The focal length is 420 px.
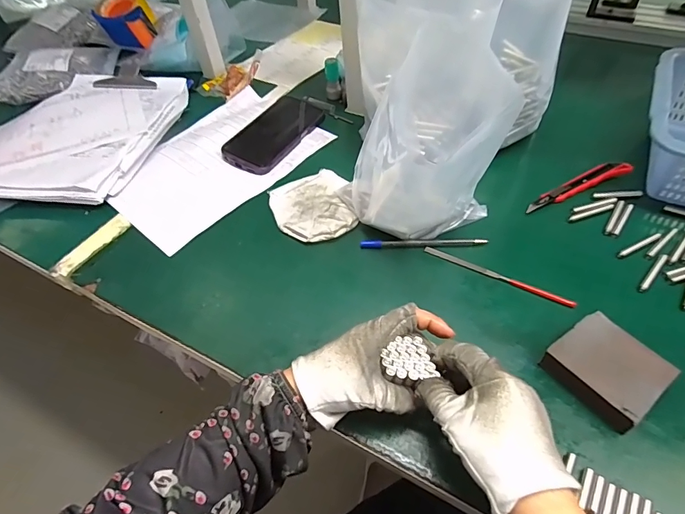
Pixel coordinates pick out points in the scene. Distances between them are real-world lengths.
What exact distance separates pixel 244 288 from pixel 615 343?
36.2 cm

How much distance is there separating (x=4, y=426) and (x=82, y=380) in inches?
10.77

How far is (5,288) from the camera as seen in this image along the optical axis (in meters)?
1.440

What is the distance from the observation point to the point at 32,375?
158.8cm

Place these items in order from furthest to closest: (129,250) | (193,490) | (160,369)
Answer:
(160,369) → (129,250) → (193,490)

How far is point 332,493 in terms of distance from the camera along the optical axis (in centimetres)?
95.0

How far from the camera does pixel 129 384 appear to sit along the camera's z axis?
1.770 m

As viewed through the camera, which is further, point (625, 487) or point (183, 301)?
point (183, 301)

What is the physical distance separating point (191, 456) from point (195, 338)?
15.2 cm

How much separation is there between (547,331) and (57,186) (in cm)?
62.0

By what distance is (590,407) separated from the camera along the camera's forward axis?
0.346 m

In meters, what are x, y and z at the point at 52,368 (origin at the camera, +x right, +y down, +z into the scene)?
(-1.108, 0.428, 1.624)

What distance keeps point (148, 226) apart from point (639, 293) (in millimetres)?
564

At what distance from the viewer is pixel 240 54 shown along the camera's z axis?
82.5 centimetres

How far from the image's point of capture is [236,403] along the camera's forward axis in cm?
31.3

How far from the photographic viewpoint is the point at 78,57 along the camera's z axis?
86.2cm

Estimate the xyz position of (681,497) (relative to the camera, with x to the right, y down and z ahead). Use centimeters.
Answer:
(24.7, 17.5, 29.5)

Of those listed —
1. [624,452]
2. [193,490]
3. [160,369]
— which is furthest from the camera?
[160,369]

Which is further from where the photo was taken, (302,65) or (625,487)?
(302,65)

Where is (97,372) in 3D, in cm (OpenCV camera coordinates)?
(-99.2, 46.9, 171.2)

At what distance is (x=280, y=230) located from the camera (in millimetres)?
503

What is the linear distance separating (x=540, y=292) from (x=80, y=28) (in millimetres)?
1099

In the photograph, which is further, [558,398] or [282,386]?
[558,398]
